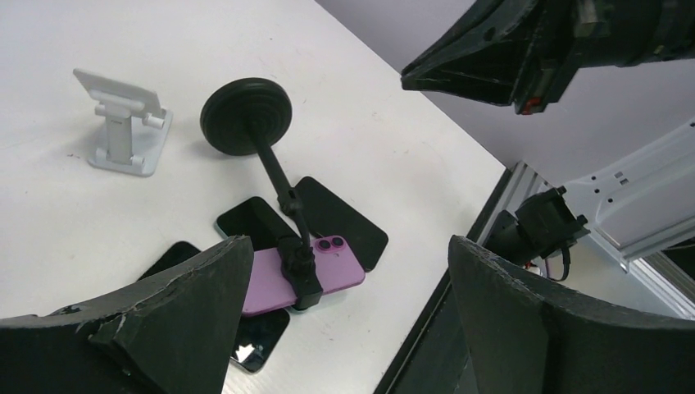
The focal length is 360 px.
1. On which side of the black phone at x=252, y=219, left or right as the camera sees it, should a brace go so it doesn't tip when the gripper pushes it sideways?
left
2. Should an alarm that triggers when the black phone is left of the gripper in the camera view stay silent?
no
